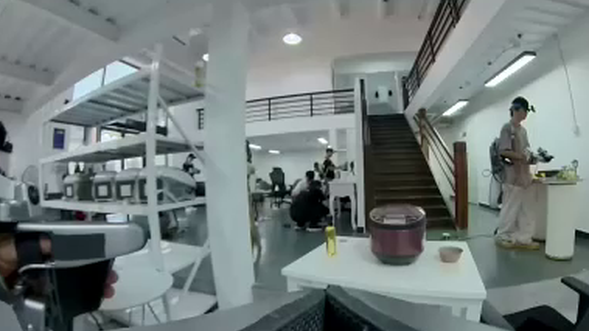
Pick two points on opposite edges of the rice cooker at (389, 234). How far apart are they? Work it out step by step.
Real span: about 22.8 cm
Endpoints: (370, 234), (425, 234)
Apparent span = 425 - 370 = 55 px
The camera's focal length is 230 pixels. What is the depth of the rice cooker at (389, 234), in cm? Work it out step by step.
Distance = focal length * real span / apparent span = 230 * 22.8 / 55 = 95.3 cm
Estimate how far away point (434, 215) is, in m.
3.47
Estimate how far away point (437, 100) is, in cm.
471.3
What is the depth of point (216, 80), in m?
1.57
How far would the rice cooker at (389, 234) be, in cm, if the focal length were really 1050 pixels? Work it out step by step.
Distance = focal length * real span / apparent span = 1050 * 22.8 / 55 = 435.3 cm
